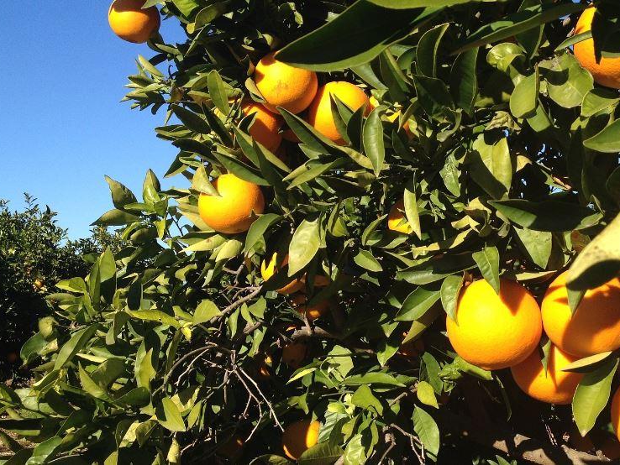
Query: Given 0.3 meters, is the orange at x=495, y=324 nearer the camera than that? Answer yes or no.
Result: no
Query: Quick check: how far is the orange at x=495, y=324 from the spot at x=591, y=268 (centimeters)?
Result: The orange at x=495, y=324 and the spot at x=591, y=268 sit about 31.9 centimeters from each other.
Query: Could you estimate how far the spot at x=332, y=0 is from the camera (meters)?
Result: The camera sees the spot at x=332, y=0 at a depth of 0.842 meters.
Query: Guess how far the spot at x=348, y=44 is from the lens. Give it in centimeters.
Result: The spot at x=348, y=44 has a depth from the camera of 36.2 centimeters.
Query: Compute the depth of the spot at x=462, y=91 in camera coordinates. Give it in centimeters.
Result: Along the camera's viewing axis, the spot at x=462, y=91 is 59.5 centimeters out.
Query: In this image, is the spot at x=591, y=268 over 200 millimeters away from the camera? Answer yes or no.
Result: yes
